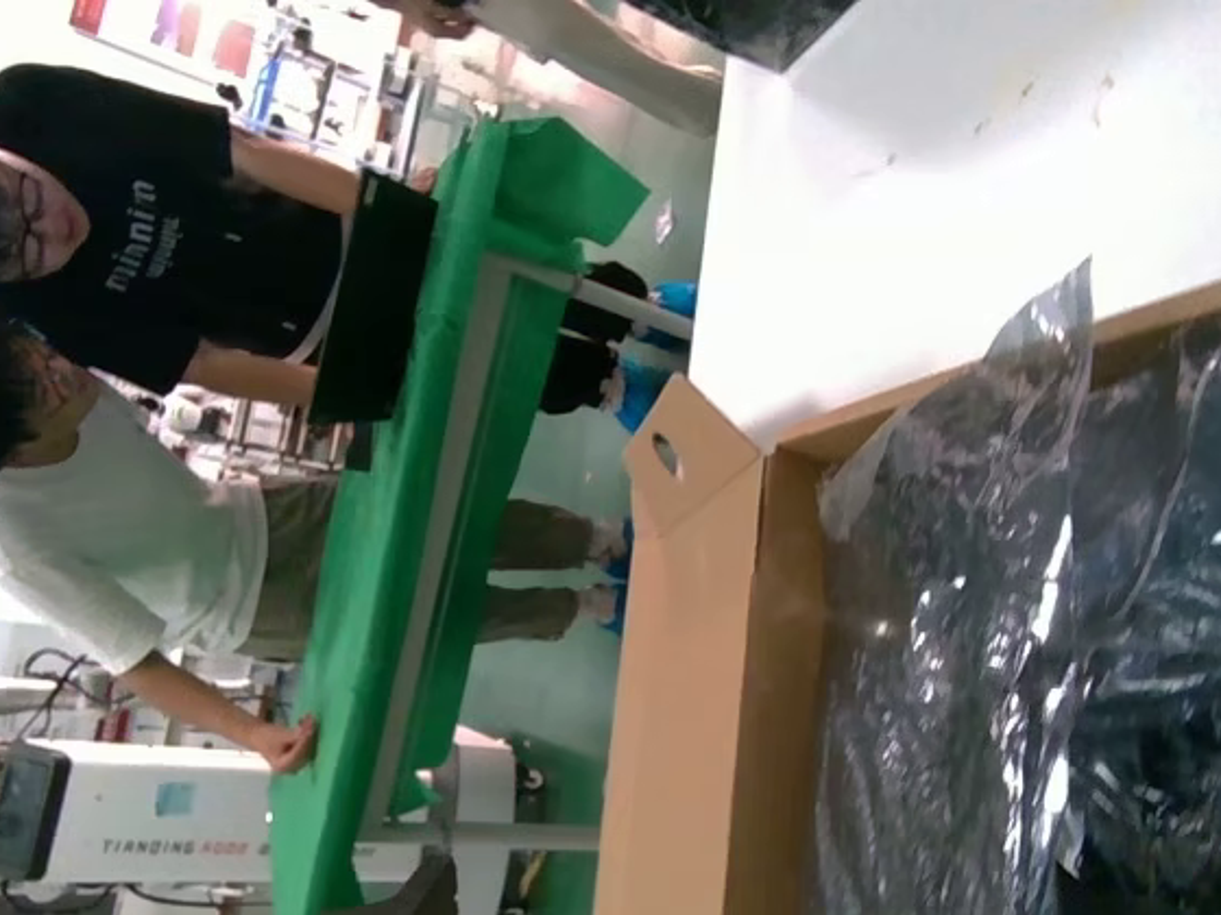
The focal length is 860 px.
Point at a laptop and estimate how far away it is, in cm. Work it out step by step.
Position in the image: (367, 347)
Edges: (351, 422), (398, 184)
Size in pixels = √((398 - 351)² + (422 - 184)²) = 243 px
True size ≈ 31.9 cm
Distance = focal length × true size / size in pixels = 860 × 31.9 / 243 = 112.9 cm
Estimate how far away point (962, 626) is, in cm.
16.3
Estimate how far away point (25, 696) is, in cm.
231.0
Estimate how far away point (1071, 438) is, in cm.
14.2
